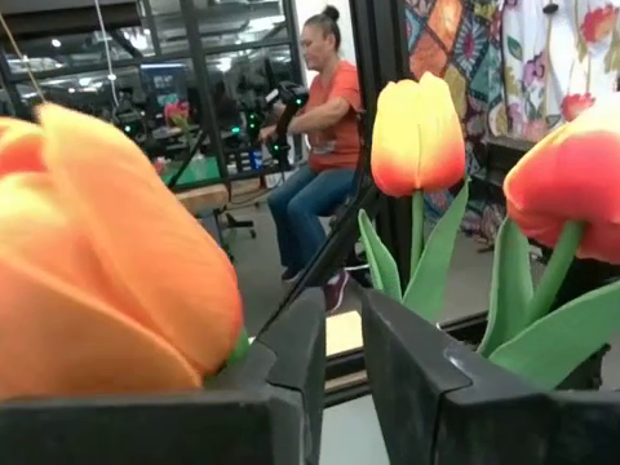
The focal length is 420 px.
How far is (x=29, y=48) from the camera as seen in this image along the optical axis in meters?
3.598

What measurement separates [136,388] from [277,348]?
0.023m

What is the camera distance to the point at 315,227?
1978mm

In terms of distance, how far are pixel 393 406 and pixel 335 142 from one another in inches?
79.18

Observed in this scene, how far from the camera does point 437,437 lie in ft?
0.197

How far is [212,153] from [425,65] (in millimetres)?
1769

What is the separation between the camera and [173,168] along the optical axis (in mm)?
1871

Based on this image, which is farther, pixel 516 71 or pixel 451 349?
pixel 516 71

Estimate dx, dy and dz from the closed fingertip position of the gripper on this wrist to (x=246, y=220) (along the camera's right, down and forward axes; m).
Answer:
(-0.554, -0.125, 3.451)

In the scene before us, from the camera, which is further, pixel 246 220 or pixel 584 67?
pixel 246 220

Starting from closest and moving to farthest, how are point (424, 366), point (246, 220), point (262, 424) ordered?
1. point (262, 424)
2. point (424, 366)
3. point (246, 220)

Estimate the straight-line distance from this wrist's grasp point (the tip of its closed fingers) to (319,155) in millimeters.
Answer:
2037

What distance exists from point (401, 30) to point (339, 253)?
196mm

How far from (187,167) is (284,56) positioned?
7.587ft

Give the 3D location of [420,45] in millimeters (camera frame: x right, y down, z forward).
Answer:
(754, -1276, 2870)

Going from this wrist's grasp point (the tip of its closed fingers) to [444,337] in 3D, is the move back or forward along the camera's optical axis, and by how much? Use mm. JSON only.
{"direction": "back", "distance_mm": 33}

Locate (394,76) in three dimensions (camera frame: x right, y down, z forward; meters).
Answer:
(0.070, -0.129, 0.348)

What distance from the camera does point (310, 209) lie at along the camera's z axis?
6.477ft

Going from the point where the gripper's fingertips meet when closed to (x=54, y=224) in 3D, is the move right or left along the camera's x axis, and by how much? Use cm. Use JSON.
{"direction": "left", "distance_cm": 4.2}

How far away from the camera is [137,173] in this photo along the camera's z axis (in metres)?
0.061

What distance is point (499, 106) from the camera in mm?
2418

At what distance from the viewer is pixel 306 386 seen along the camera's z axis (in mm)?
63

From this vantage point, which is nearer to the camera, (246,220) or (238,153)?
(238,153)

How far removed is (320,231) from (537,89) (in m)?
1.367

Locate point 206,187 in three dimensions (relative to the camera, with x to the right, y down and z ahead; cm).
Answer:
(-41.6, -17.8, 166.9)

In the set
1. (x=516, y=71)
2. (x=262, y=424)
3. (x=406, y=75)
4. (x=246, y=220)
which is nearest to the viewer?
(x=262, y=424)

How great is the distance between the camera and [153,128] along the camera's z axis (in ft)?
8.470
